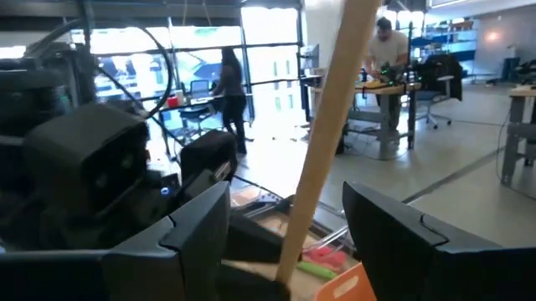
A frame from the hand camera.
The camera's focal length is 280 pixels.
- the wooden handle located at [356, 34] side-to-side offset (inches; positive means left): -0.5
